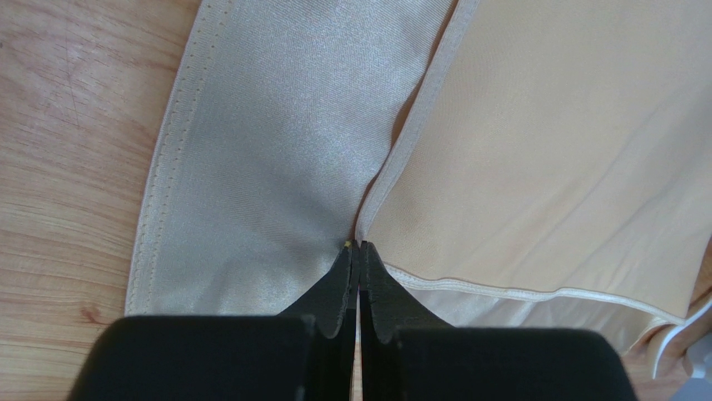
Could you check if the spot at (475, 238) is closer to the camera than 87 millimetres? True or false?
False
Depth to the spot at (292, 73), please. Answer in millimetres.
112 millimetres
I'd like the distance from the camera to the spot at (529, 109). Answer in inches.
6.3 inches
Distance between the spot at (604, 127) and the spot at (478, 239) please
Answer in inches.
3.5 inches
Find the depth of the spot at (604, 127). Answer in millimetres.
187 millimetres
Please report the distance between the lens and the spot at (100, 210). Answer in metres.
0.108 metres
